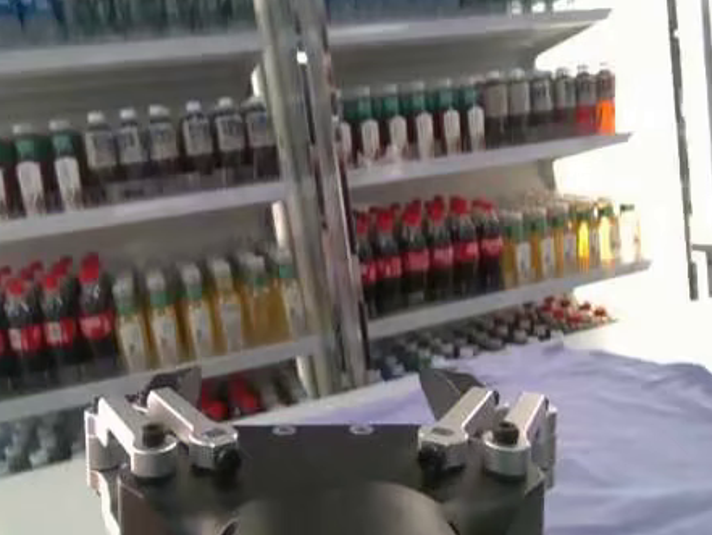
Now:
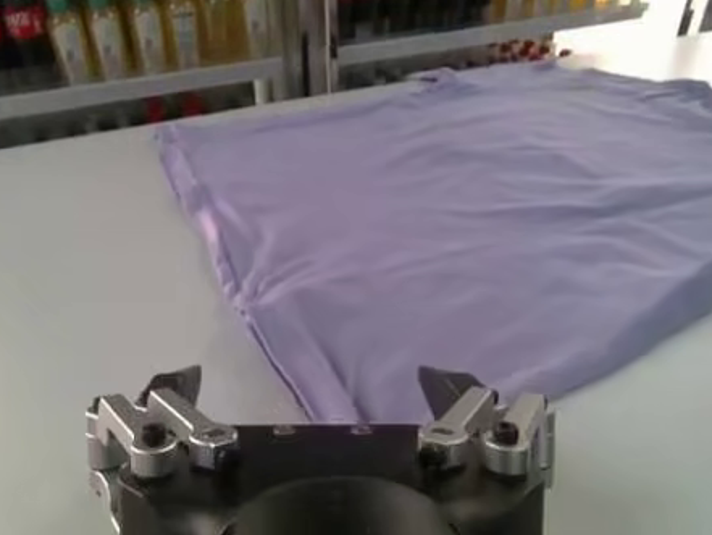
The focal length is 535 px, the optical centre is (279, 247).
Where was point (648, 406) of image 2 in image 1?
out of view
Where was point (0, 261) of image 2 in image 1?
out of view
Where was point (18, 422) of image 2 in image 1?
out of view
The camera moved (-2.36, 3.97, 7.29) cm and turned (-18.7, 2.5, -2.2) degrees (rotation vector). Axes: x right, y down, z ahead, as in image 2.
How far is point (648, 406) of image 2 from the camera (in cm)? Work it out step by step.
Match in image 1: out of view, so can't triangulate
Depth by eye ≈ 23.5 cm
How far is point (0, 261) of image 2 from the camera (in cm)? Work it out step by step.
Match in image 1: out of view, so can't triangulate
Depth by eye ≈ 36.3 cm
